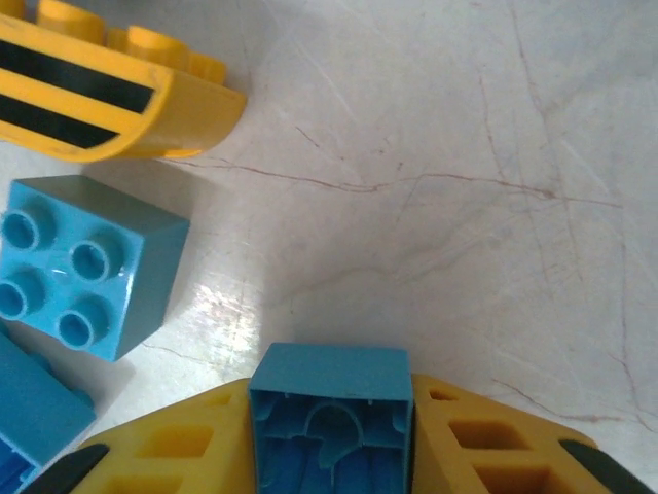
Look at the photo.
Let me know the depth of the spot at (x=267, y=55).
8.6 cm
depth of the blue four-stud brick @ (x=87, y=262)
8.3 cm
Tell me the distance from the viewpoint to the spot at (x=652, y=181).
8.0 cm
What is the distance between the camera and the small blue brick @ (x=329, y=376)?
8.1 cm
